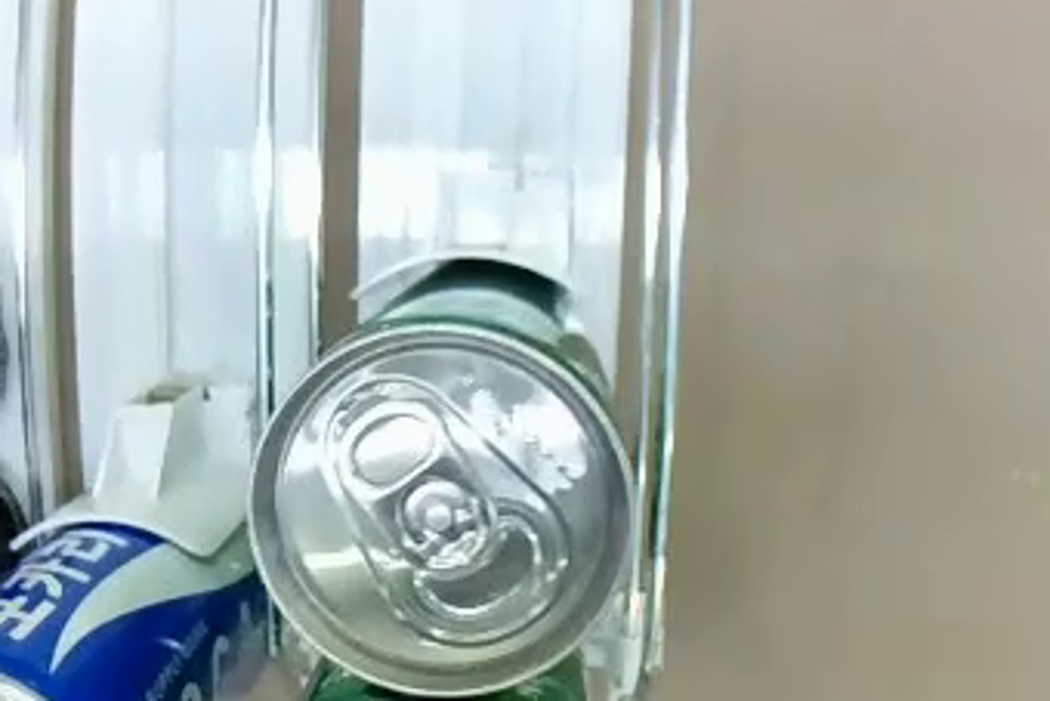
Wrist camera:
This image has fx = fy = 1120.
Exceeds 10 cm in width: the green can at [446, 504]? No.
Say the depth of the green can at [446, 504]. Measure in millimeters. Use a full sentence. From the lens, the green can at [446, 504] is about 144 mm away.
